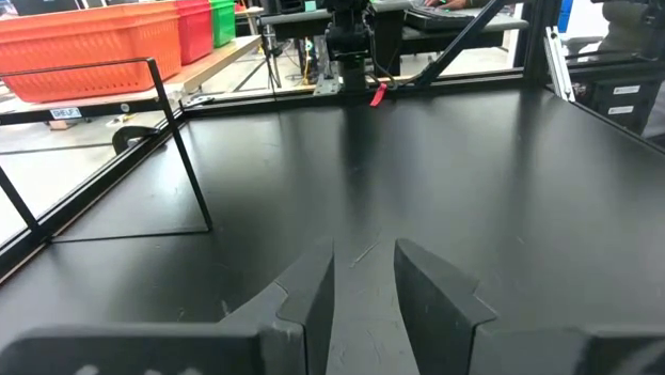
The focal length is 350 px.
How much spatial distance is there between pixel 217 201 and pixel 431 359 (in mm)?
349

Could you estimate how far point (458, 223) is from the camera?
0.309 metres

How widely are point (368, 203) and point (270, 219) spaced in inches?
3.93

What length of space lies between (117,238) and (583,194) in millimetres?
460

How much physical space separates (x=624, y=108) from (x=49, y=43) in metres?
0.939

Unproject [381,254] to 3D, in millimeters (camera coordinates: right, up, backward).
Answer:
(41, -56, -286)

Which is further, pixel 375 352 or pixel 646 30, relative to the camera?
pixel 646 30

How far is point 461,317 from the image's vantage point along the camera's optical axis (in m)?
0.061

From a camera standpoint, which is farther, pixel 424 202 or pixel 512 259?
pixel 424 202

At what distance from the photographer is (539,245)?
276 mm

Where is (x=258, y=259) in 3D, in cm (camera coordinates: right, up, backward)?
(-6.5, -6.3, -30.4)

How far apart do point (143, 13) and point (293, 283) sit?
368mm

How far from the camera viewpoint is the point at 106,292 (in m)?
0.292

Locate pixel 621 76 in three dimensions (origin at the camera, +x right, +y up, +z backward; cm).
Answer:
(56.1, 21.5, -66.3)

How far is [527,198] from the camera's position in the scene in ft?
1.068

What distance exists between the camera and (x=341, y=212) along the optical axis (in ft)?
1.125

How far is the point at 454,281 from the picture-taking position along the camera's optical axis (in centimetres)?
7.4

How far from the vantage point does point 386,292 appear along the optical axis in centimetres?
25.3

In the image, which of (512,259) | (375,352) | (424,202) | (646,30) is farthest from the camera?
(646,30)

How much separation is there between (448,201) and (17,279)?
422 millimetres

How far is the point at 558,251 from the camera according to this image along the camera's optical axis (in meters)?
0.268

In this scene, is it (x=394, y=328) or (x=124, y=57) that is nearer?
(x=394, y=328)

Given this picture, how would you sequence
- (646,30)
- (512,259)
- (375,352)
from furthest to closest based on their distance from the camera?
(646,30) → (512,259) → (375,352)
